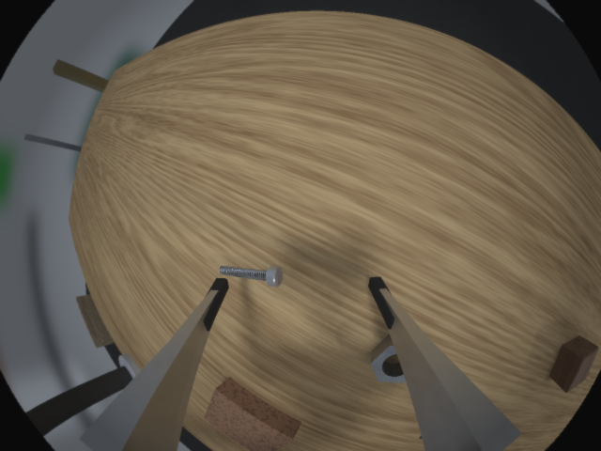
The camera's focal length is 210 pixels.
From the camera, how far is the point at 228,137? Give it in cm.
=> 17.5
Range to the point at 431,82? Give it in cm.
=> 11.6
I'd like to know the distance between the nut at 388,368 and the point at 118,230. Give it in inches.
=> 16.0
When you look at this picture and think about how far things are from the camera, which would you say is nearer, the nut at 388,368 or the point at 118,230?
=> nut at 388,368
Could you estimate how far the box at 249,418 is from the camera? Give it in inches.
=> 5.2
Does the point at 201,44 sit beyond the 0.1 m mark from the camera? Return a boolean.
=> True
